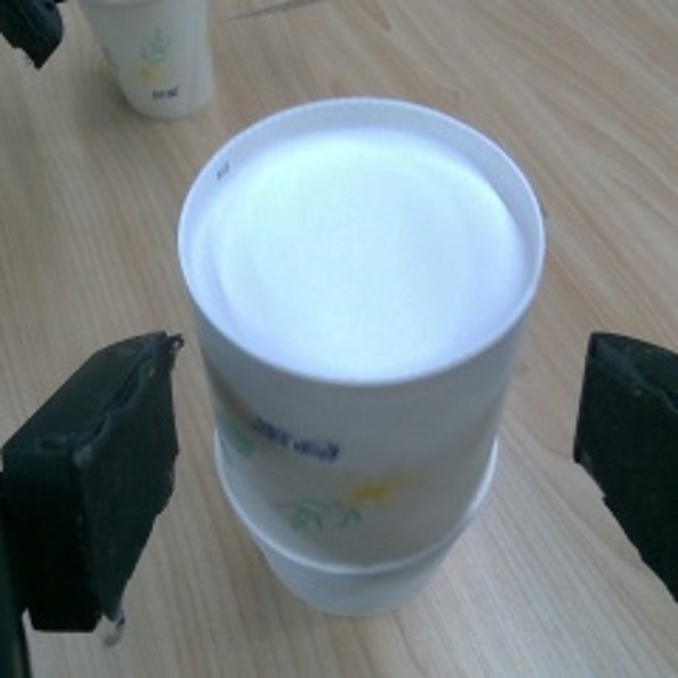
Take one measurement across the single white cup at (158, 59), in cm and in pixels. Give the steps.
Physical size ≈ 5.6 cm
Endpoints: (105, 59), (210, 59)
Size in pixels = 210 - 105 = 105 px
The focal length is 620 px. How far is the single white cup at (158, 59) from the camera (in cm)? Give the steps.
Depth = focal length · physical size / size in pixels = 620 · 5.6 / 105 = 33.1 cm
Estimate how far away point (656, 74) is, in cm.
36.9
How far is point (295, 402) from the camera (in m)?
0.09
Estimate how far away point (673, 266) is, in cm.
30.0
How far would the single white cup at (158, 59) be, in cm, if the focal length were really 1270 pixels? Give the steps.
Depth = focal length · physical size / size in pixels = 1270 · 5.6 / 105 = 67.7 cm
